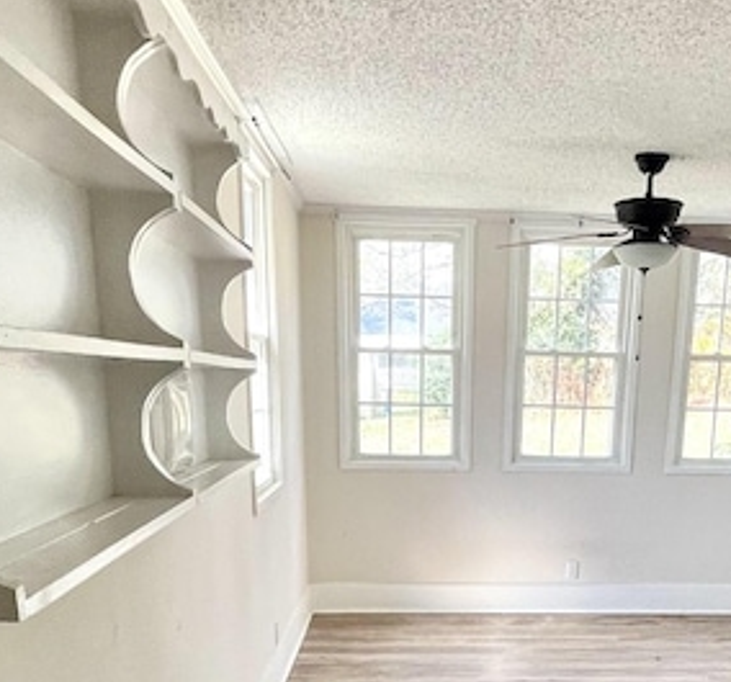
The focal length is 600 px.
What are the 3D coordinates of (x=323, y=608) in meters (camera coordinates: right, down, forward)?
(-0.18, 1.64, 3.98)

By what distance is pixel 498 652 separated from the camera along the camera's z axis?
335 centimetres

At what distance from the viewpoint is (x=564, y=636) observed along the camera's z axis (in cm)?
349

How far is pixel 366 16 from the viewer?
144 cm

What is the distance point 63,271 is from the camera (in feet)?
3.48

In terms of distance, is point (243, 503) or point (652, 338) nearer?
point (243, 503)

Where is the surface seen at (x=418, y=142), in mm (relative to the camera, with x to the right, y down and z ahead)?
(254, -819, 2376)

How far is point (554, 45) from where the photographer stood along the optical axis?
4.87ft

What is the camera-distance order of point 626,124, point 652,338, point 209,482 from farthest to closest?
point 652,338, point 626,124, point 209,482

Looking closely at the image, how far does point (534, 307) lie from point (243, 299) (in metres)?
2.09

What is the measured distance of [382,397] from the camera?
152 inches

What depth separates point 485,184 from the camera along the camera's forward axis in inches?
117

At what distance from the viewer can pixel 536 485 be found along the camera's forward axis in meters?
3.75

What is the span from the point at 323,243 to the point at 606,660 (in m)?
2.85

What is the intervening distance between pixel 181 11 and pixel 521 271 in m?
2.56

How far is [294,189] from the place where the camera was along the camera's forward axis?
3322 millimetres

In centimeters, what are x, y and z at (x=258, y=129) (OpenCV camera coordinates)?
(-37, -83, 237)

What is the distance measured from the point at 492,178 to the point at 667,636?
286cm

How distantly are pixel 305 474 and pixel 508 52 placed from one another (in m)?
2.90

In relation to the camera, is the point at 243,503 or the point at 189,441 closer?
the point at 189,441

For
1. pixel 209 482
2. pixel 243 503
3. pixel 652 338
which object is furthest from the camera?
pixel 652 338

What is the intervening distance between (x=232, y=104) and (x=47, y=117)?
135cm

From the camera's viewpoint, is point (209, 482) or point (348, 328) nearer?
point (209, 482)
